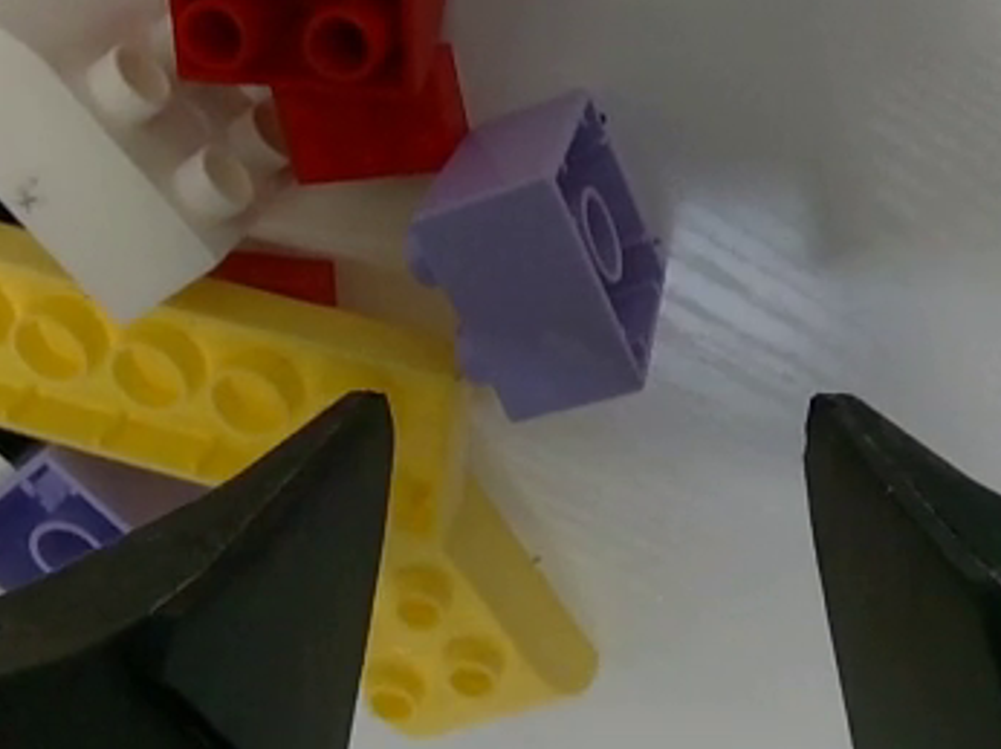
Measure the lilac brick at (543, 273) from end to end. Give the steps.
Physical size ≈ 4.0 cm
Edge pixels: (479, 129), (600, 401)
Apparent size = √((600 - 479)² + (401 - 129)²) = 298 px
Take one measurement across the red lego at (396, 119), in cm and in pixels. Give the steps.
Physical size ≈ 2.4 cm
Edge pixels: (290, 152), (462, 100)
Apparent size = √((462 - 290)² + (152 - 100)²) = 180 px
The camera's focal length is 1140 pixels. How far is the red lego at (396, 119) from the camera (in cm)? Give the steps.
Distance = focal length · physical size / apparent size = 1140 · 2.4 / 180 = 15.2 cm
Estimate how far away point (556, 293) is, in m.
0.138
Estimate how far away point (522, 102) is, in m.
0.161
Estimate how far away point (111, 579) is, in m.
0.088
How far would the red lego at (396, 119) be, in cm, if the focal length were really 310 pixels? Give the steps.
Distance = focal length · physical size / apparent size = 310 · 2.4 / 180 = 4.1 cm
